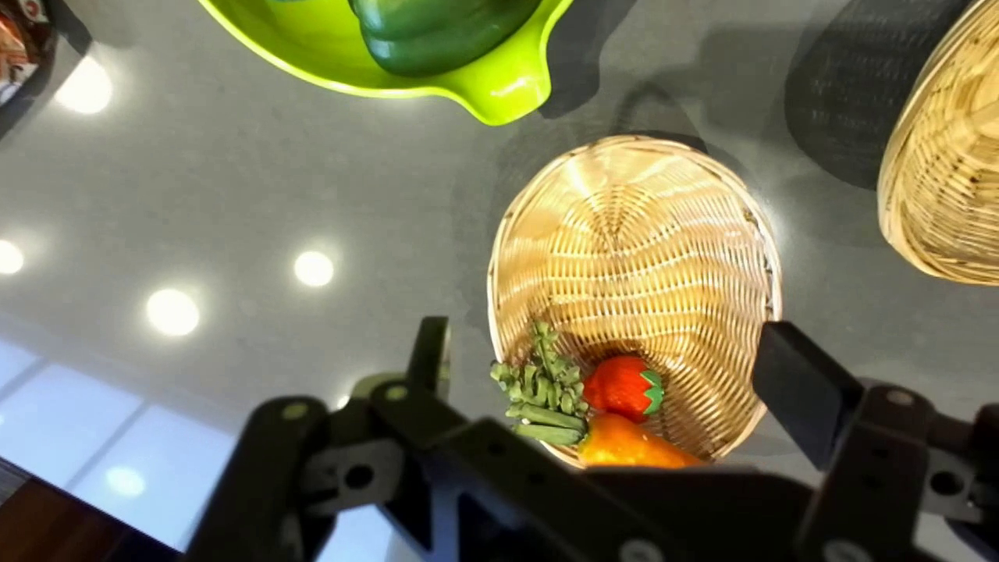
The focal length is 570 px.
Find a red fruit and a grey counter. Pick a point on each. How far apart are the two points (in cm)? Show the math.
Red fruit: at (620, 389), depth ≈ 35.6 cm
Grey counter: at (234, 194), depth ≈ 36.7 cm
Difference across the image ≈ 27.4 cm
Depth difference = 36.7 − 35.6 = 1.1 cm
Straight-line distance = √(difference across the image² + depth difference²) = √(27.4² + 1.1²) = 27.4 cm
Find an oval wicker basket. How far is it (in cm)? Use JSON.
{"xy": [625, 234], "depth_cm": 35.1}
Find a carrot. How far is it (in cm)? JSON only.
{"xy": [628, 442], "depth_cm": 33.4}
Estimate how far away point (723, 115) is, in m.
0.32
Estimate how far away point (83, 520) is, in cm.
196.7
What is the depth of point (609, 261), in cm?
36.0
